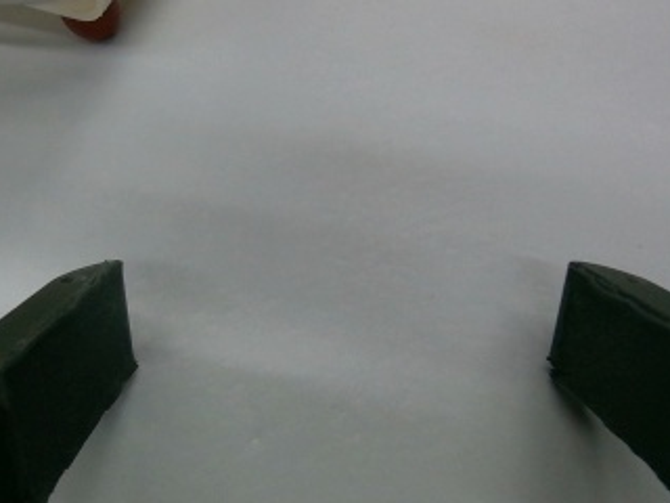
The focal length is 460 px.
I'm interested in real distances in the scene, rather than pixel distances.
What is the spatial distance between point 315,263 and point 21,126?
0.324ft

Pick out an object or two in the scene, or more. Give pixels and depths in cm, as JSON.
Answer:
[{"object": "lowest red knob", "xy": [91, 24], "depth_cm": 14.2}]

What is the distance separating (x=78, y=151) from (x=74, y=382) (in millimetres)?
83

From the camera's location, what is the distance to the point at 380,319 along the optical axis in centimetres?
10.8

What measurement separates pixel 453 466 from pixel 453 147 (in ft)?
0.273

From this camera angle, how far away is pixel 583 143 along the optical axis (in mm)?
135

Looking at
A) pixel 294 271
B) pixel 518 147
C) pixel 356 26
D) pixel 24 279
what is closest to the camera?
pixel 24 279

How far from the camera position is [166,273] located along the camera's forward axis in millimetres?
111

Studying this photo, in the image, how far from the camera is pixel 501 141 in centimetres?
13.4

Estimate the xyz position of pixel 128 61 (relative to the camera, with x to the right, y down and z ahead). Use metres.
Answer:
(-0.067, -0.062, 0.143)

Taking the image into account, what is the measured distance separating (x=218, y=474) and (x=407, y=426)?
0.041 m

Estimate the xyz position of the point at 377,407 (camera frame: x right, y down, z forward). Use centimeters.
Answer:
(0.9, 3.4, 9.9)

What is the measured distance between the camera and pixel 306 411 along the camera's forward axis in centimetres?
9.8

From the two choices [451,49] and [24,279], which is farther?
[451,49]

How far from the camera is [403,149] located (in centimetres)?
13.1

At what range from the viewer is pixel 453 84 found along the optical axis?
144 millimetres

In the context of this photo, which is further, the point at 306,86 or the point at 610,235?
the point at 306,86

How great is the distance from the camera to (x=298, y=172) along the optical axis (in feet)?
0.414
